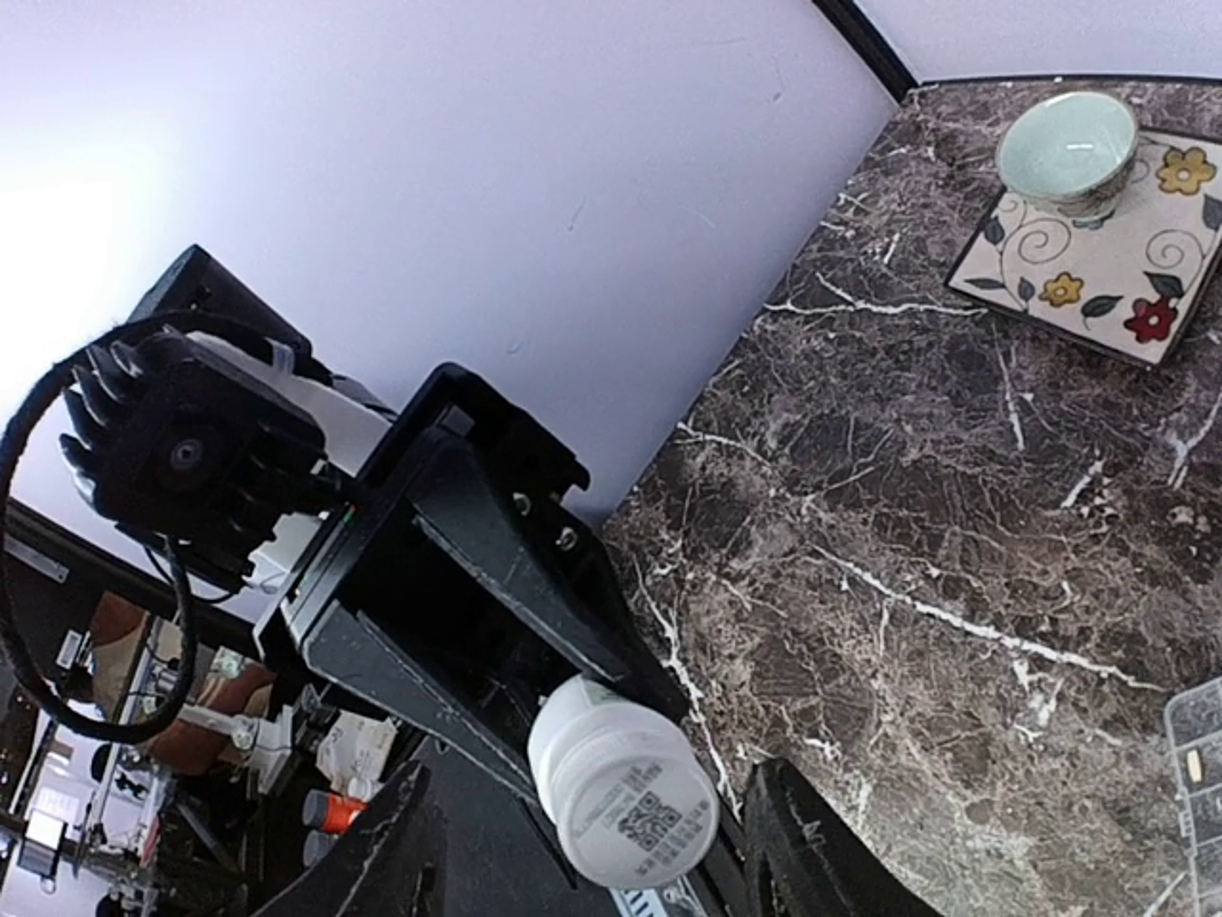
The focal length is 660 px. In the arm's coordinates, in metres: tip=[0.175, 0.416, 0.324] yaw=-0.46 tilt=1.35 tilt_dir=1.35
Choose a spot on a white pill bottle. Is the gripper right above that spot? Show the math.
White pill bottle: at (631, 801)
Going straight down, the gripper lands at: (595, 792)
Gap right in the image ≈ 0.006 m
Gap up in the image ≈ -0.003 m
Image right, in the arm's axes = (cos(yaw), sin(yaw)) = (cos(-0.46), sin(-0.46)) = (0.896, -0.444)
Image up, in the arm's axes = (-sin(yaw), cos(yaw)) = (0.444, 0.896)
Move = gap right · image right + gap up · image up = 0.006 · (0.896, -0.444) + (-0.003) · (0.444, 0.896) = (0.004, -0.005) m
Target = tip + move = (0.175, 0.416) + (0.004, -0.005) = (0.179, 0.411) m
Distance to move = √(0.004² + (-0.005)²) = 0.006 m
Lined up (within 0.02 m)? 0.006 < 0.02, so yes
